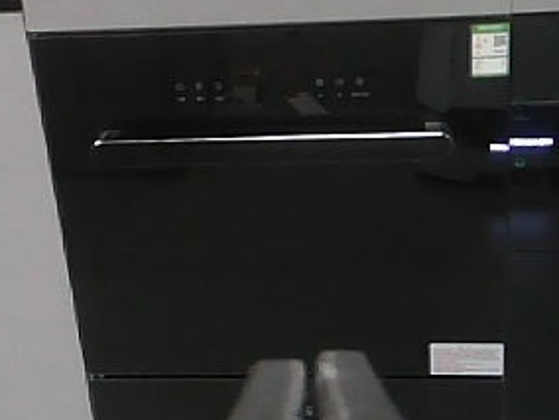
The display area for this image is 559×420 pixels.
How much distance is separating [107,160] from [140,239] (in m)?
0.12

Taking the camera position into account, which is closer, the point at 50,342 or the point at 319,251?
the point at 319,251

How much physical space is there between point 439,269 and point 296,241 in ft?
0.62

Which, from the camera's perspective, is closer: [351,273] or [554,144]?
[554,144]

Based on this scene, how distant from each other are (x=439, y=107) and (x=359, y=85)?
0.332ft

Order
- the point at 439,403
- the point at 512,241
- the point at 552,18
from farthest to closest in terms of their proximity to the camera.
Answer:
1. the point at 439,403
2. the point at 512,241
3. the point at 552,18

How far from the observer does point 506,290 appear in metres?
1.27

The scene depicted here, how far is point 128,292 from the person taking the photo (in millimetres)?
1322

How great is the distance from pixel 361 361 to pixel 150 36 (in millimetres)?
1093

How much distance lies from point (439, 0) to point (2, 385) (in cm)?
81.6

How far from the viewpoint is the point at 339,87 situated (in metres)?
1.18

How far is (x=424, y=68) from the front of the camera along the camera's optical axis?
115.4cm

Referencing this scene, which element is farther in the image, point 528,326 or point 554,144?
point 528,326

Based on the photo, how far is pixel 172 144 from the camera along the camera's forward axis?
47.29 inches

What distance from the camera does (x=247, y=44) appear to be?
1165mm

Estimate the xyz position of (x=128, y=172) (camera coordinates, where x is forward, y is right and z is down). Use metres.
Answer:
(1.243, -0.192, -0.048)

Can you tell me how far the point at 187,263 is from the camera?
1.29 metres

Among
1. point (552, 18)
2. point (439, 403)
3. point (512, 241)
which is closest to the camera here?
point (552, 18)

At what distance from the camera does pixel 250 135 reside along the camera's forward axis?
1208mm

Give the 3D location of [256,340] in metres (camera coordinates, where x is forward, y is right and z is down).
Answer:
(1.340, -0.031, 0.178)

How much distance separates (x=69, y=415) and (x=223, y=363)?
0.808 feet

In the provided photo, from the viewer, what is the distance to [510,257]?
1248 millimetres

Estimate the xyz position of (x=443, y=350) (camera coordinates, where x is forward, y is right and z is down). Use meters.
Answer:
(1.320, 0.222, 0.189)
